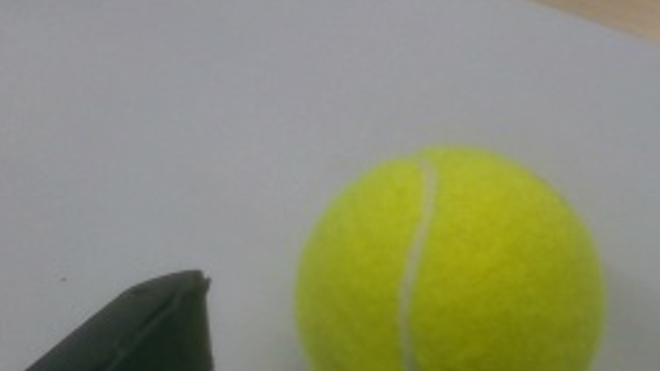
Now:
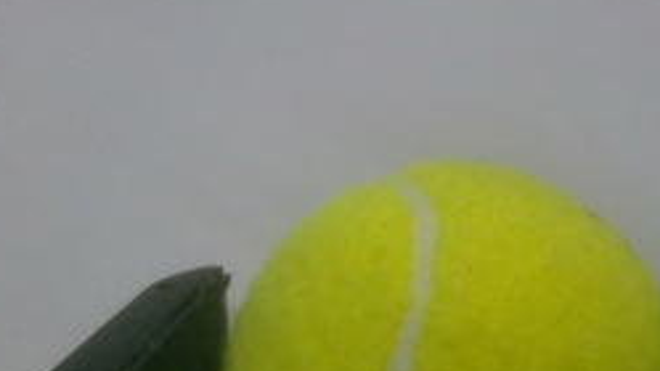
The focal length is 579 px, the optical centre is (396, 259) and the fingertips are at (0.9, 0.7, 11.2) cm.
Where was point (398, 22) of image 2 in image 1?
[406, 57]
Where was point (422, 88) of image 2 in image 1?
[426, 109]
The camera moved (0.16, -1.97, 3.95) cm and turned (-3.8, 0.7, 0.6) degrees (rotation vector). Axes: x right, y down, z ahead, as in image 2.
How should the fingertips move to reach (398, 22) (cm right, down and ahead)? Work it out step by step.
Match in image 1: (406, 57)
Lens distortion: small
Without the rotation = (406, 57) rotated by (3.8, -0.7, -0.6) degrees = (397, 13)
Shift in y = 13 - 22 = -9 px, too small to triangulate
Depth by eye ~ 20.2 cm
Right of the camera = (x - centre x) * depth / focal length = (398 - 396) * 20.2 / 579 = 0.1 cm
Down from the camera = (y - centre y) * depth / focal length = (22 - 259) * 20.2 / 579 = -8.3 cm
Offset = (right, down, depth) - fingertips = (0.1, -8.3, 20.2) - (0.9, 0.7, 11.2) = (-0.8, -9.0, 9.0) cm
Between the fingers? no
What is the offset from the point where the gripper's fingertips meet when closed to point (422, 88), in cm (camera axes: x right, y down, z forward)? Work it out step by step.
Match in image 1: (426, 109)
Lens distortion: small
Without the rotation = (426, 109) rotated by (3.8, -0.7, -0.6) degrees = (418, 67)
Shift in y = 67 - 88 = -21 px
Pixels from centre = 67 - 259 = -192 px
Depth = (focal length * move down - pixels from centre * move ahead) / shift = (579 * (-1.97) - (-192) * 3.95) / (-21) = (-1140.63 - (-758.4)) / (-21) = -382.23 / (-21) = 18.2 cm
Right of the camera = (x - centre x) * depth / focal length = (422 - 396) * 18.2 / 579 = 0.8 cm
Down from the camera = (y - centre y) * depth / focal length = (88 - 259) * 18.2 / 579 = -5.4 cm
Offset = (right, down, depth) - fingertips = (0.8, -5.4, 18.2) - (0.9, 0.7, 11.2) = (-0.1, -6.1, 7.0) cm
Between the fingers? no
